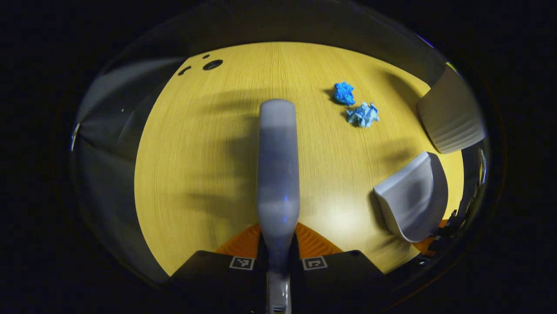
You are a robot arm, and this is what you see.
[request] The broom at column 278, row 174 closer than the yellow wooden table at column 196, row 165?
1. No
2. Yes
[reply] 2
[request] Tell me how far into the scene the spot at pixel column 255, row 188 sits, measured from the camera.
1. 58 mm
2. 178 mm
3. 84 mm
4. 123 mm
[reply] 2
[request] Which of the spot at pixel column 337, row 217 and the spot at pixel column 319, row 111 is at the front, depth-wise?
1. the spot at pixel column 319, row 111
2. the spot at pixel column 337, row 217
[reply] 2
